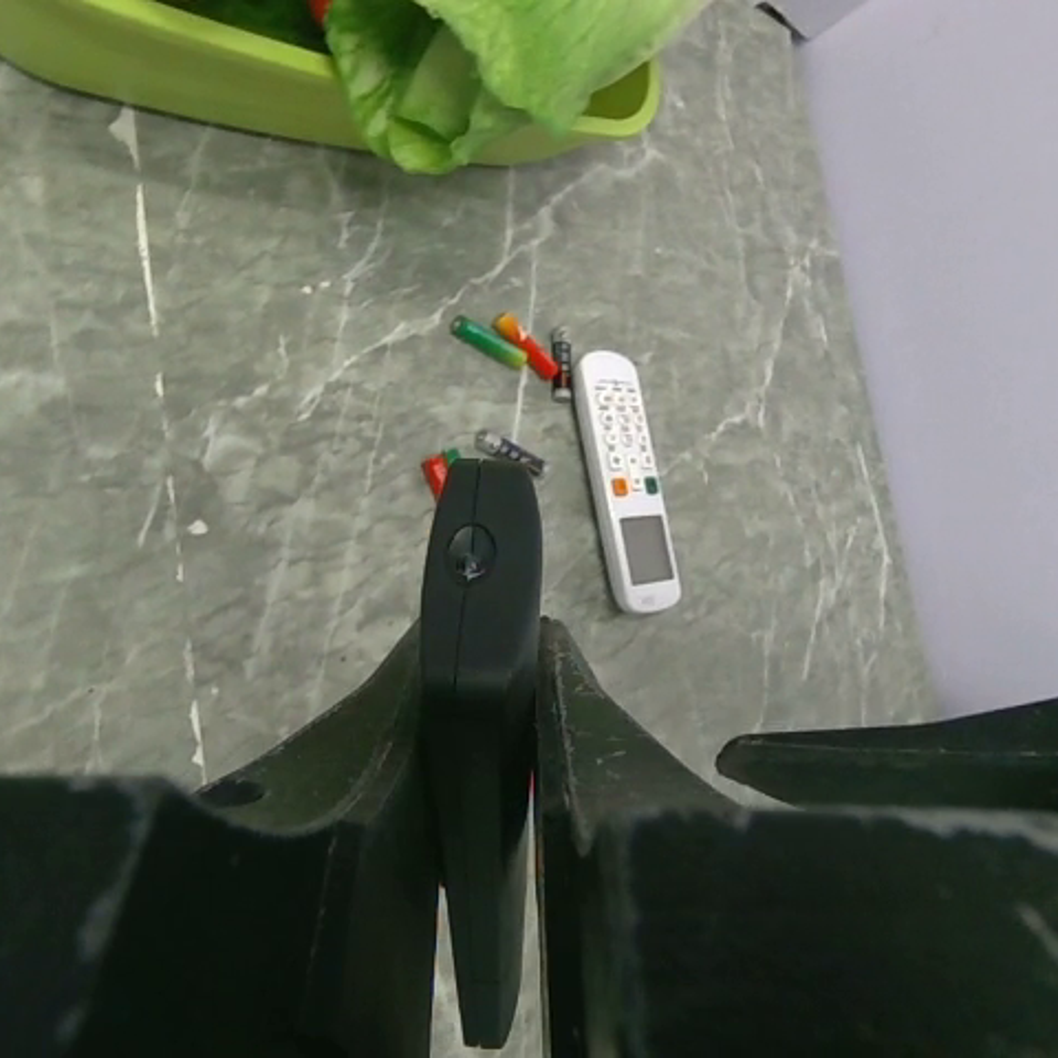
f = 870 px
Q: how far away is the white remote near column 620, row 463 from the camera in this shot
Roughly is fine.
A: It's roughly 46 centimeters from the lens.
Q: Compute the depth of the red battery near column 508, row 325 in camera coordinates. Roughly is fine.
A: 45 centimeters or so.
